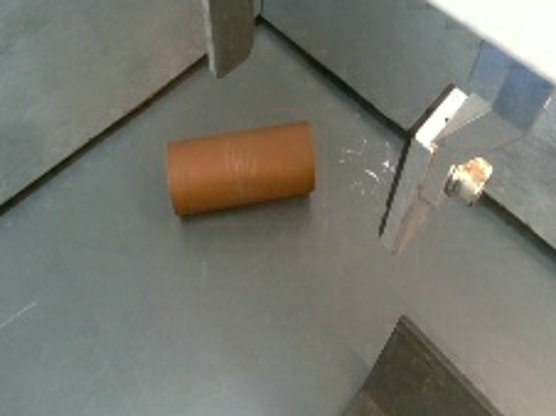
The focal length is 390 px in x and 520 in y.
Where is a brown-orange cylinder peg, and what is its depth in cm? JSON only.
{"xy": [239, 171], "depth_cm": 26.1}
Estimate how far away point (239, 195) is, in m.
0.268
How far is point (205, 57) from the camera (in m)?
0.370
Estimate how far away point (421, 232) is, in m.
0.275
